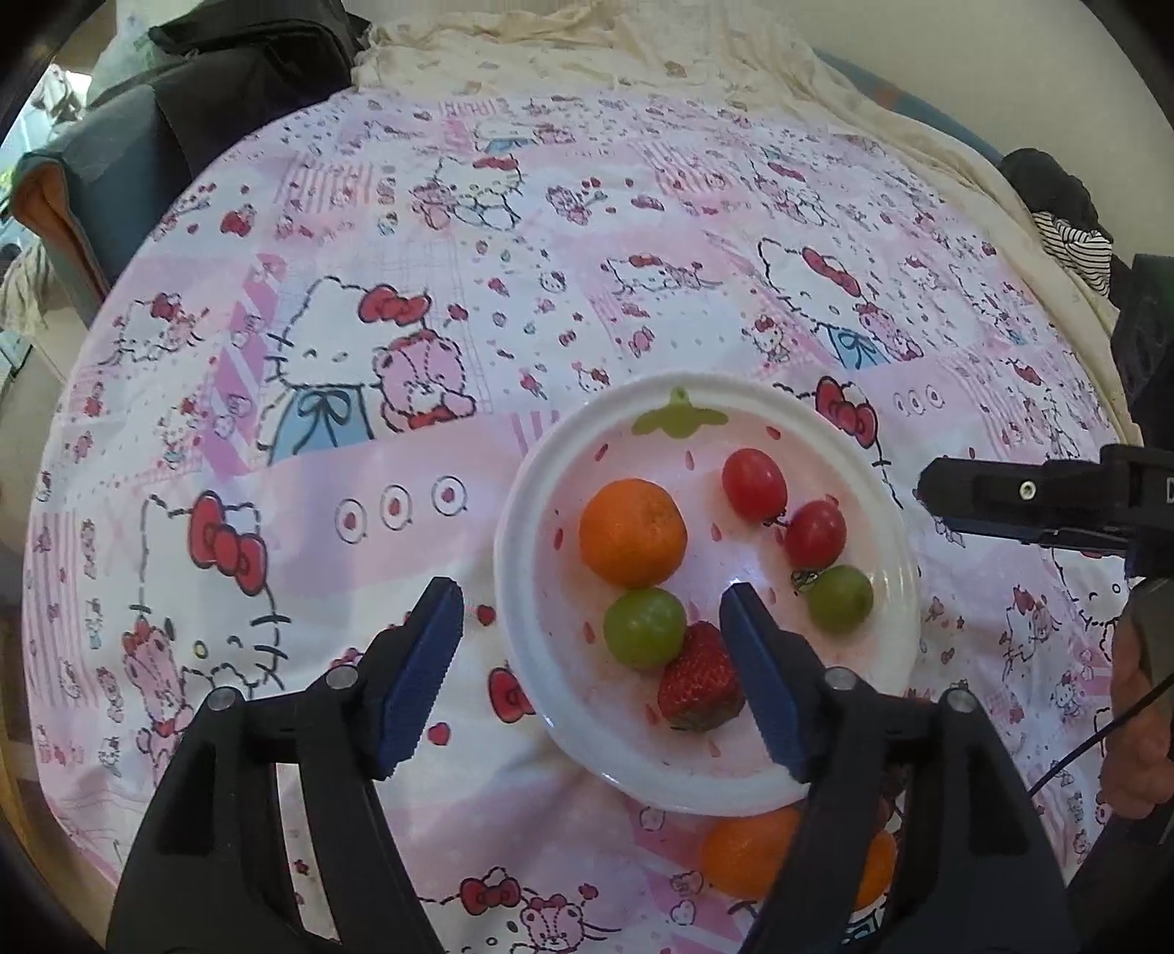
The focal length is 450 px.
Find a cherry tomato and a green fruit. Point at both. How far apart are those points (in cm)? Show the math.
Cherry tomato: pixel (752, 478), depth ≈ 19.8 cm
Green fruit: pixel (646, 621), depth ≈ 15.4 cm
Offset in the image plane ≈ 7.4 cm
Depth offset = 19.8 - 15.4 = 4.4 cm
Straight-line distance = √(offset in the image plane² + depth offset²) = √(7.4² + 4.4²) = 8.6 cm
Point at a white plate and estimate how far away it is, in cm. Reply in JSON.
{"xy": [601, 713], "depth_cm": 14.9}
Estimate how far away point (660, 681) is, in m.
0.17
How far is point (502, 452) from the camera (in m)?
0.19
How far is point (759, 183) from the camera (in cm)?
37.2
